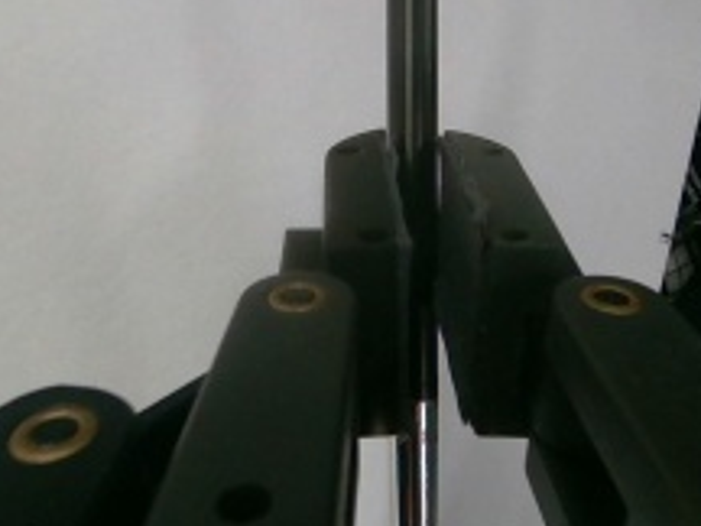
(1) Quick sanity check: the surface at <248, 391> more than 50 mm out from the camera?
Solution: Yes
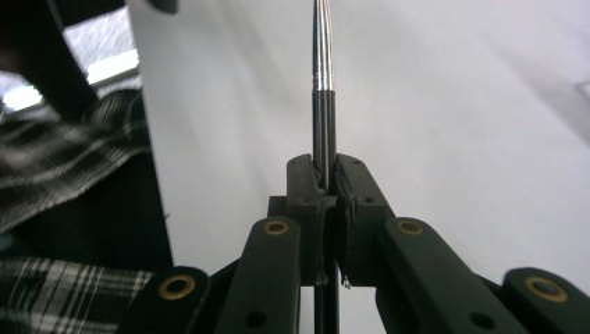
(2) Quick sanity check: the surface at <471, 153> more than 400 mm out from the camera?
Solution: No
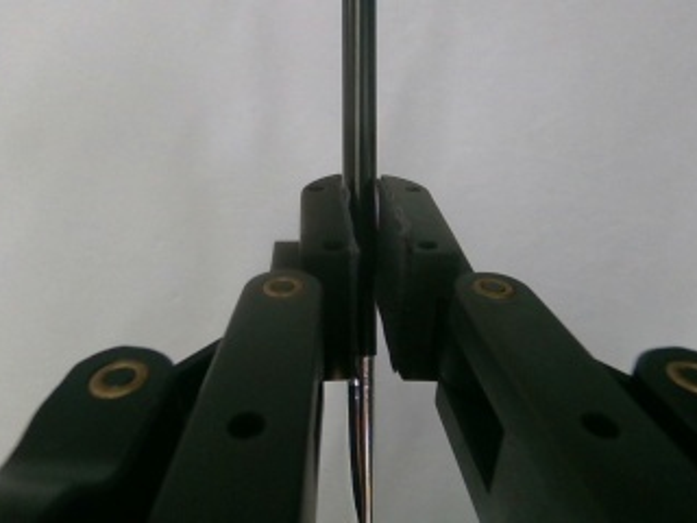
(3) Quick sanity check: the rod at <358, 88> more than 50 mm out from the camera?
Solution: Yes
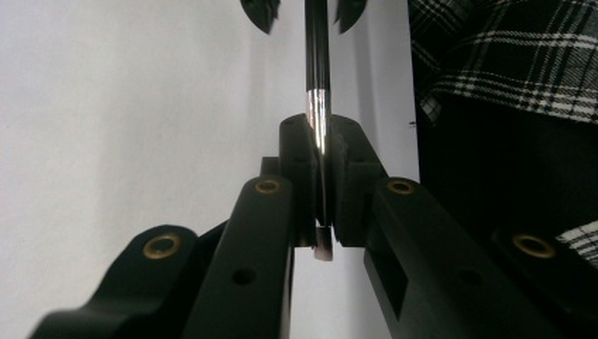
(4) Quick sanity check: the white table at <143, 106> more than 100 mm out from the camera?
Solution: Yes
